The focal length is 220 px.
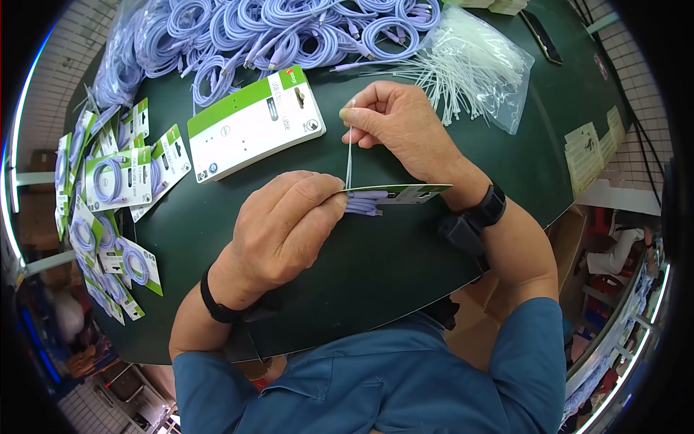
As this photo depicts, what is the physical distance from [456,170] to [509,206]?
0.10m

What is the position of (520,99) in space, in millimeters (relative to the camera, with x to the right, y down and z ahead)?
(298, -189, 237)

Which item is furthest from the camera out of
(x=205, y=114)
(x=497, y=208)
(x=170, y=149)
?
(x=170, y=149)

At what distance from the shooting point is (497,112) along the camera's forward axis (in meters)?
0.25

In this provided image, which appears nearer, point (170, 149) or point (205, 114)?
point (205, 114)

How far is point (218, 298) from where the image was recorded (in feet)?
0.65

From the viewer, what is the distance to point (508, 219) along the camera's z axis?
206 mm

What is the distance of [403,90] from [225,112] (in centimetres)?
22.1

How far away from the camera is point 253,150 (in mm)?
245

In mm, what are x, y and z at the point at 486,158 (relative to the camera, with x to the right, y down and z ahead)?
(218, -83, 271)

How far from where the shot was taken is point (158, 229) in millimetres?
303

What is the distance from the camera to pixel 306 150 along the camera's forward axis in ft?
0.93

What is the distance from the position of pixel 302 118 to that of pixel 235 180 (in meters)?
0.14

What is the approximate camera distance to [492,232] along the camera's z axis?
21.7cm

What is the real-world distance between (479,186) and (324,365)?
28.3cm

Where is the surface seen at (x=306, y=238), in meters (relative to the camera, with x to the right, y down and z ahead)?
(-0.023, 0.016, 0.147)

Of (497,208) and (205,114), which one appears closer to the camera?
(497,208)

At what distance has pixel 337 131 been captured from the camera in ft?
0.91

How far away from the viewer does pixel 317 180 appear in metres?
0.16

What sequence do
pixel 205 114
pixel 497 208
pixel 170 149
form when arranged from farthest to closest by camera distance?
pixel 170 149 > pixel 205 114 > pixel 497 208

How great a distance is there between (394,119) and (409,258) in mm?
183

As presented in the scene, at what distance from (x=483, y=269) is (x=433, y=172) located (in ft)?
0.62
